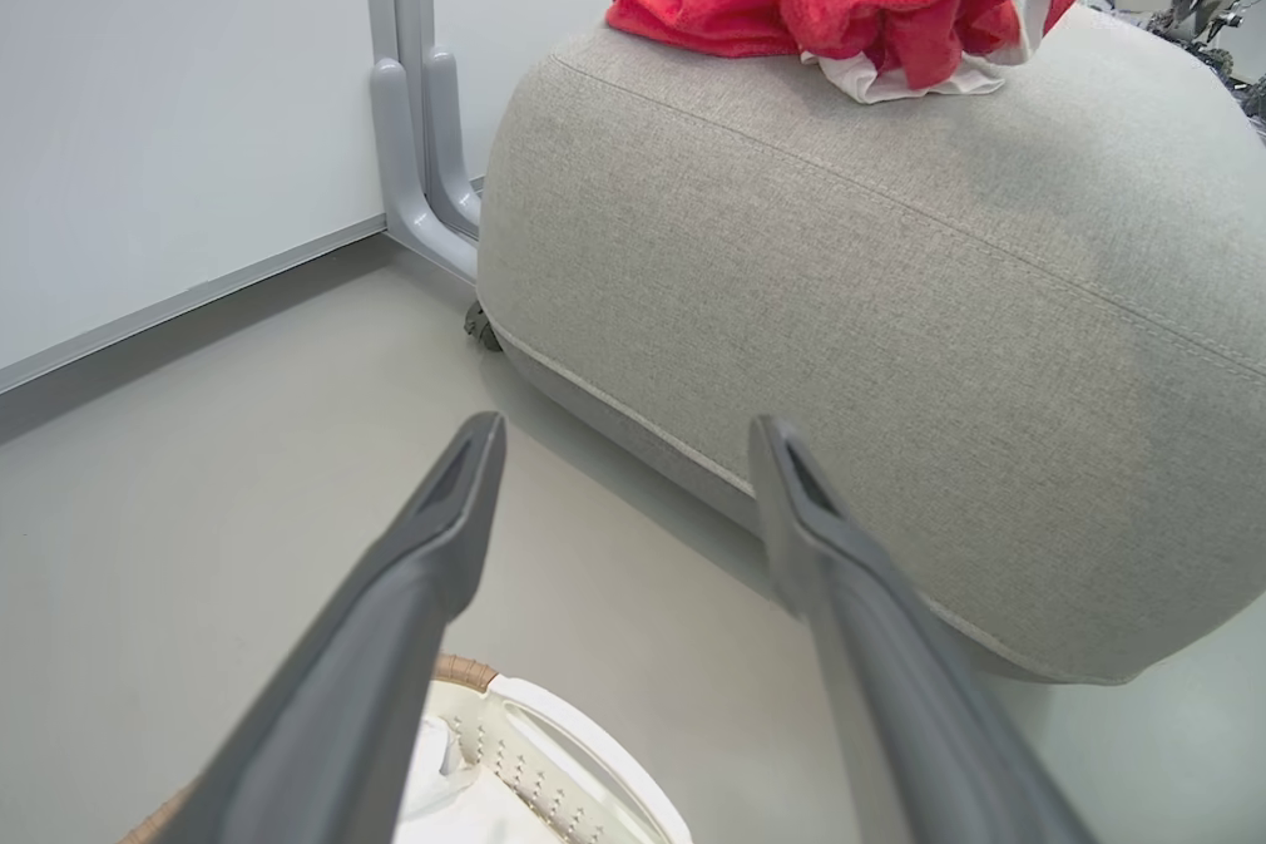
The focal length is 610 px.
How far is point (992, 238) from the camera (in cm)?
30.7
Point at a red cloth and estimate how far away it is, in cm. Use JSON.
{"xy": [913, 16], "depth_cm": 32.7}
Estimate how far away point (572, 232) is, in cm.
41.6
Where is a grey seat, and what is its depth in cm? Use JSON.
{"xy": [990, 280], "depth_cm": 30.5}
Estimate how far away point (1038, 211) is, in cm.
30.8
